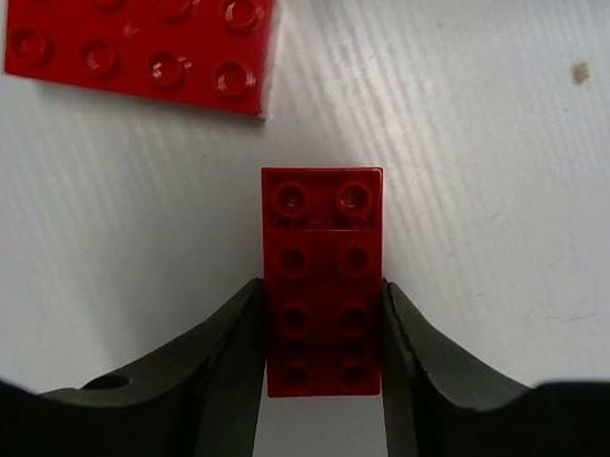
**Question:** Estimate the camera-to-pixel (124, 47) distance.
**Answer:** Around 13 centimetres

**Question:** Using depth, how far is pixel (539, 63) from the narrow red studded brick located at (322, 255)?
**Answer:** Around 9 centimetres

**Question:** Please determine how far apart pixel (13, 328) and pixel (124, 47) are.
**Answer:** Around 9 centimetres

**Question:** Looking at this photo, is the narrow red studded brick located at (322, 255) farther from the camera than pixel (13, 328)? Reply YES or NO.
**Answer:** NO

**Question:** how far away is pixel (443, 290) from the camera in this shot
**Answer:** Around 15 centimetres

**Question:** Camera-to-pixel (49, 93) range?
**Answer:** Around 15 centimetres

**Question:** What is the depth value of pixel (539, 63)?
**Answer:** Around 14 centimetres

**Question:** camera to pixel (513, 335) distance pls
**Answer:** Around 15 centimetres

